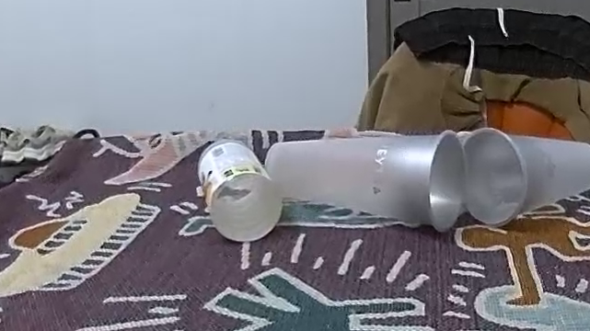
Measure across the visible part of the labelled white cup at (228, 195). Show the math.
Real span ≈ 5.9 cm
Endpoints: (207, 211), (265, 169)
Apparent span = √((265 − 207)² + (211 − 169)²) = 72 px
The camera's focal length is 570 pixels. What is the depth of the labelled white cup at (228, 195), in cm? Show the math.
Depth = focal length × real span ÷ apparent span = 570 × 5.9 ÷ 72 = 46.7 cm
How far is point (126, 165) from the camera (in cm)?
65.7
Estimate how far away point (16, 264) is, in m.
0.454
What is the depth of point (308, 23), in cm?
176.4
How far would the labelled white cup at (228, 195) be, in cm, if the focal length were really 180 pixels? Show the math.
Depth = focal length × real span ÷ apparent span = 180 × 5.9 ÷ 72 = 14.8 cm
